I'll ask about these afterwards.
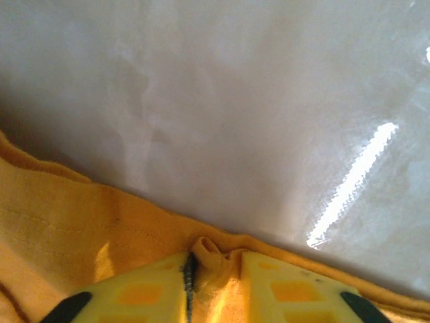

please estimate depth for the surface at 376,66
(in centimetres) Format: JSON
{"answer_cm": 6.3}
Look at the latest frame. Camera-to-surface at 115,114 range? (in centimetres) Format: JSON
{"answer_cm": 7.3}
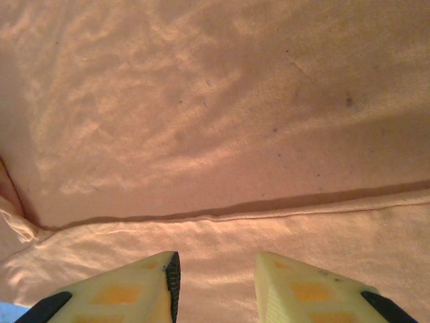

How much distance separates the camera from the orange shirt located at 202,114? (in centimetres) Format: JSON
{"answer_cm": 16.6}
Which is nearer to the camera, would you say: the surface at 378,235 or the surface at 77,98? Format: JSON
{"answer": "surface at 378,235"}
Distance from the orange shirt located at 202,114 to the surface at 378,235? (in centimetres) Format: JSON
{"answer_cm": 11.9}
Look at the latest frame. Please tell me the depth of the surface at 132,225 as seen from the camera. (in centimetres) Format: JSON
{"answer_cm": 21.7}
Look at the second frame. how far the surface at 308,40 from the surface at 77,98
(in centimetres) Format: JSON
{"answer_cm": 18.1}
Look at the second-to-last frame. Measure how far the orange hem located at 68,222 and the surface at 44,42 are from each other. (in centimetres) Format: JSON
{"answer_cm": 5.0}
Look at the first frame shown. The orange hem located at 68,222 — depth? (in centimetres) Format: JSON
{"answer_cm": 7.8}
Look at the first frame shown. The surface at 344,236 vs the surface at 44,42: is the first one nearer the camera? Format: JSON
{"answer": false}
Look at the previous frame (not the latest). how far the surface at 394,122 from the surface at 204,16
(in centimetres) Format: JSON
{"answer_cm": 5.5}
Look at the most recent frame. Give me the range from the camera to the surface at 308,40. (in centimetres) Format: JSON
{"answer_cm": 13.0}
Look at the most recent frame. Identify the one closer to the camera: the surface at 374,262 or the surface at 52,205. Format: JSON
{"answer": "surface at 374,262"}
